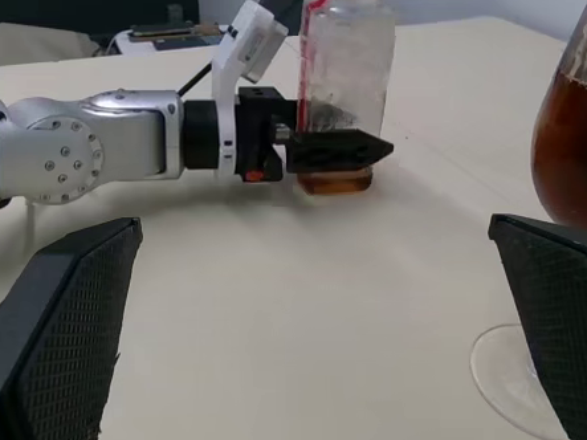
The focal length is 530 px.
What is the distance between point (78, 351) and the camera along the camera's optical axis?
72 millimetres

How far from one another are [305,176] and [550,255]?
30.0cm

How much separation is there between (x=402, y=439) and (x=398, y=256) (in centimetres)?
12.7

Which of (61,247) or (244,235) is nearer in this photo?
(61,247)

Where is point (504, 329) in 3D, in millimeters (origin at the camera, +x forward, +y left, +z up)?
(282, -109, -56)

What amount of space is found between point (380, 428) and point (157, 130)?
0.220 m

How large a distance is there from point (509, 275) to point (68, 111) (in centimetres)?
27.5

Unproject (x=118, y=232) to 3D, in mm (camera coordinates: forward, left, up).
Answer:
(90, 31, -2)

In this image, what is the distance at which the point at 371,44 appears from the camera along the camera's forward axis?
1.096 ft

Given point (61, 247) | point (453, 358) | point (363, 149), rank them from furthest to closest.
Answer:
point (363, 149)
point (453, 358)
point (61, 247)

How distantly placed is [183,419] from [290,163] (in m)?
0.181

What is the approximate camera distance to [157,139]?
338mm

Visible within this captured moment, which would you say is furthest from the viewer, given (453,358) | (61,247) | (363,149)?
(363,149)

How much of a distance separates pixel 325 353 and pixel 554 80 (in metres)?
0.160

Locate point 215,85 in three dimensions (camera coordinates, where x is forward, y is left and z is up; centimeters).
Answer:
(34.5, 5.3, 9.1)

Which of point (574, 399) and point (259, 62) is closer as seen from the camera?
point (574, 399)

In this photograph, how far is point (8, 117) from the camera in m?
0.284

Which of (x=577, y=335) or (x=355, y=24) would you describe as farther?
(x=355, y=24)

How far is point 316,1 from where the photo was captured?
12.54 inches

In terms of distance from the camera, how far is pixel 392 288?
12.14 inches

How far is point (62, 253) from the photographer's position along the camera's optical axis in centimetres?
7.7

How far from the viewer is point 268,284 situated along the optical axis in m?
0.307

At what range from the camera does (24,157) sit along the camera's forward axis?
287mm
